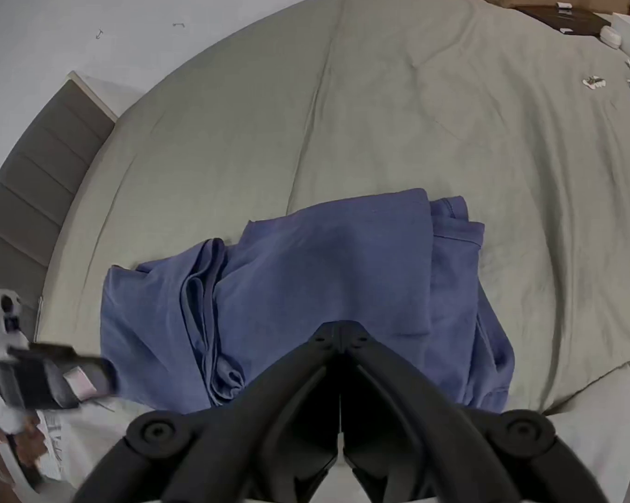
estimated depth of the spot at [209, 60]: 663mm
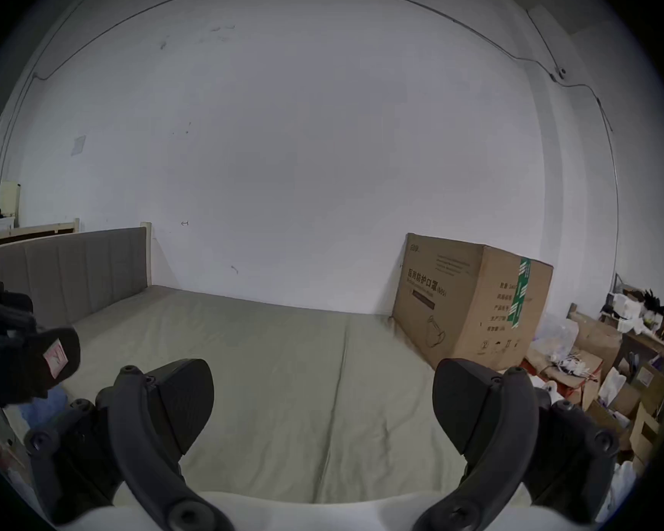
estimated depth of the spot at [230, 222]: 1060mm
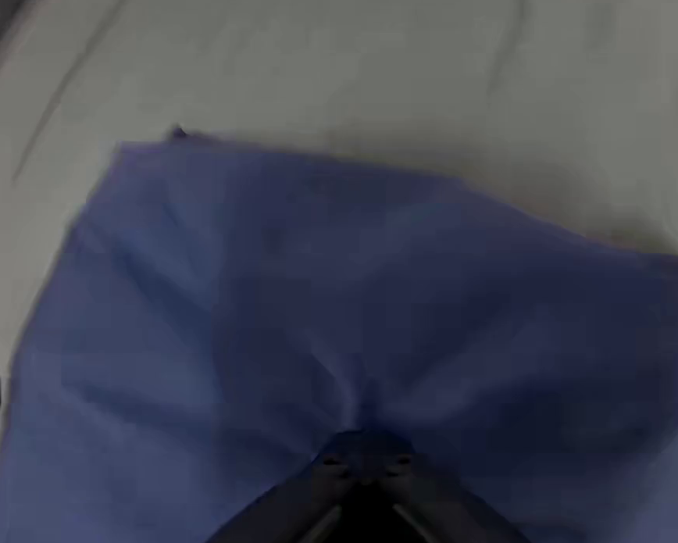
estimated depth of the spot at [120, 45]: 267mm
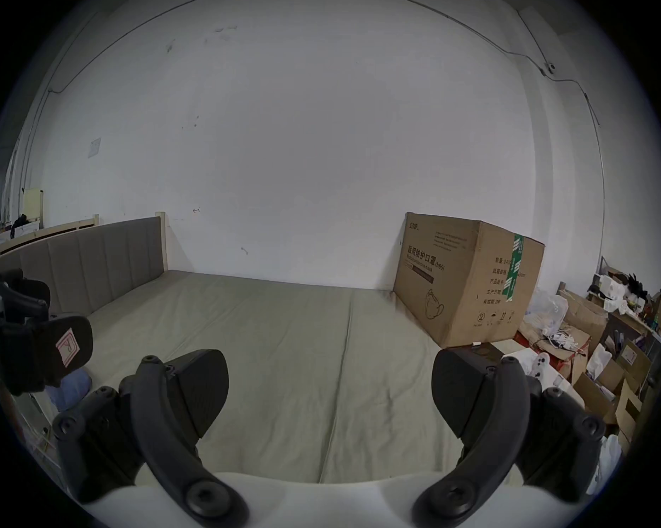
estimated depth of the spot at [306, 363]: 546mm
